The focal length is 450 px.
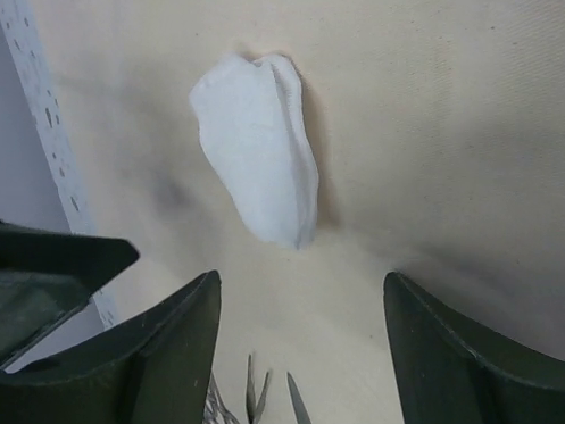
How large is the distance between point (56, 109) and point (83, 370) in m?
0.427

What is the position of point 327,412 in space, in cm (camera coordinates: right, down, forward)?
(2.3, 10.1, 22.1)

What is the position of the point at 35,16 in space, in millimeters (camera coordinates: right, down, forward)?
(-203, -161, 383)

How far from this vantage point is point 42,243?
0.238m

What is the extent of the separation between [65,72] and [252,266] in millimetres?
252

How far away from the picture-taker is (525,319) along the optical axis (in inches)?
4.59

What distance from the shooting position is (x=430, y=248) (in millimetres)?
135

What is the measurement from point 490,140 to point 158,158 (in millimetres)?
212

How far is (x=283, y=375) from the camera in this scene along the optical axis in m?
0.247

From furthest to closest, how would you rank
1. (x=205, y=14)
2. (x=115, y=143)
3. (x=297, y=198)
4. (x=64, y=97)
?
(x=64, y=97)
(x=115, y=143)
(x=205, y=14)
(x=297, y=198)

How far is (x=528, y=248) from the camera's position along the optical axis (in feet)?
0.360

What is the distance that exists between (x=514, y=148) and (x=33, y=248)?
23.1cm

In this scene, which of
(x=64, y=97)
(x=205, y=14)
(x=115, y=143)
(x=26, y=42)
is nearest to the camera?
(x=205, y=14)

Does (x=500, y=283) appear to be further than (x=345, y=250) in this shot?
No

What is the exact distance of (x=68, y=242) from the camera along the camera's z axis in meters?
0.238

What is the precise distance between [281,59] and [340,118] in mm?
31

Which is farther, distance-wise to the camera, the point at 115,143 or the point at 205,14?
the point at 115,143

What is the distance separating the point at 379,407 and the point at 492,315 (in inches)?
3.27

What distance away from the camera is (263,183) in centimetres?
16.9

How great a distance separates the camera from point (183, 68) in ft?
0.711

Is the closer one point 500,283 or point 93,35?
point 500,283

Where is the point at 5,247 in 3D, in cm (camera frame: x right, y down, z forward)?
(-14.4, 1.8, 23.7)

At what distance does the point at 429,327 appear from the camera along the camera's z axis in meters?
0.095
